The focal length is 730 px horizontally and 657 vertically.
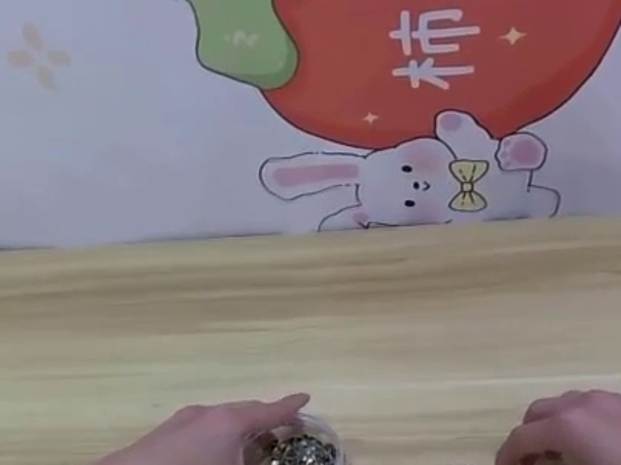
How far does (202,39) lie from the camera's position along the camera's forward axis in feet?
1.743

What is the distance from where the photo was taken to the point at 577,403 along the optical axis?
359 mm

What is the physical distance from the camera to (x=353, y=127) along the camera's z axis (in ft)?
1.881

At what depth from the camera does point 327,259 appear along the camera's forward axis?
0.607 metres

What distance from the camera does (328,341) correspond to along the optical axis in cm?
52.6

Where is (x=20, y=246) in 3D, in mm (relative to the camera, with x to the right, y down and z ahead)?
(-257, 15, 662)

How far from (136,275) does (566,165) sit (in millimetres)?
361

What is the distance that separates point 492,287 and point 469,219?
0.300 ft

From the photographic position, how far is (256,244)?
0.641 metres

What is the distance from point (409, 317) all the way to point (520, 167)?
0.540 feet

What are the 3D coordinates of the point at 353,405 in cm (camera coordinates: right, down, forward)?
(2.9, 13.0, 47.9)

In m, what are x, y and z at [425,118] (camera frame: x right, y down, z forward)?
(0.086, -0.093, 0.565)

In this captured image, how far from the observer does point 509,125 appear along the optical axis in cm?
56.3

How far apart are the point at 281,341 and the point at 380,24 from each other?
0.828ft

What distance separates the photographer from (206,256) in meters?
0.629

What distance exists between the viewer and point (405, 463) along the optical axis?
17.21 inches
